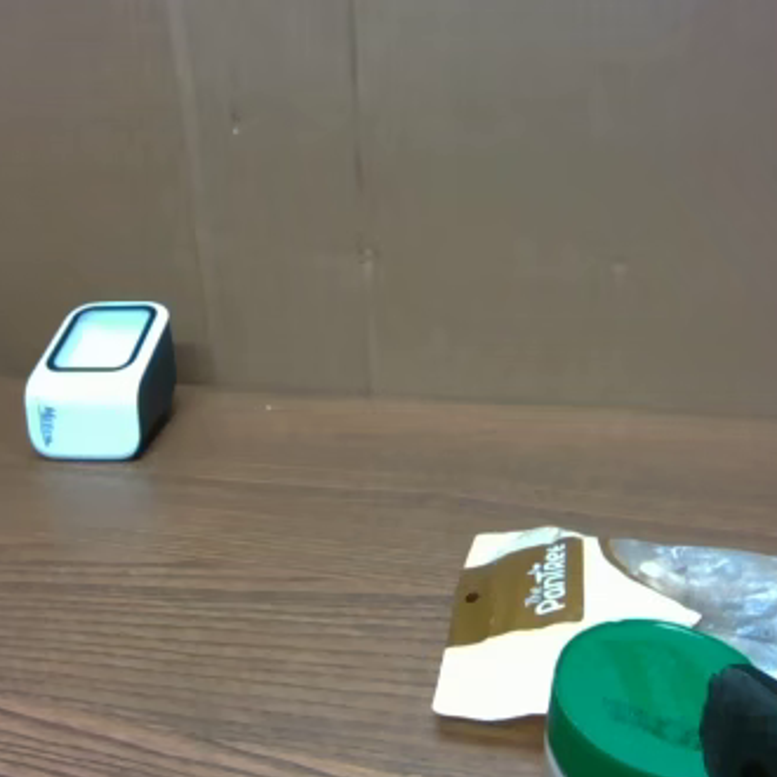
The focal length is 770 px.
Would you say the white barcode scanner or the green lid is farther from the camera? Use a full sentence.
Between the green lid and the white barcode scanner, the one that lies farther from the camera is the white barcode scanner.
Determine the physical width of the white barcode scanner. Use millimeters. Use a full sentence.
The width across the white barcode scanner works out to 112 mm.
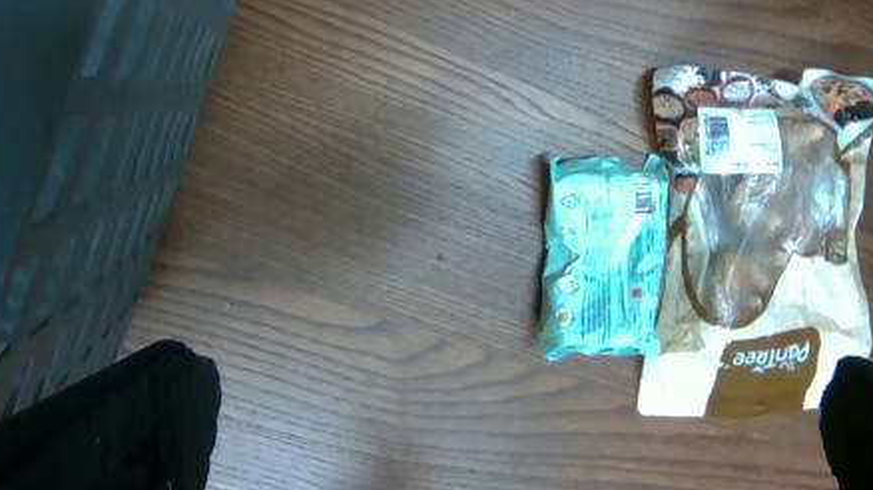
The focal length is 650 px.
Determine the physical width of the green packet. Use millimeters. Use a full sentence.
The width across the green packet works out to 69 mm.
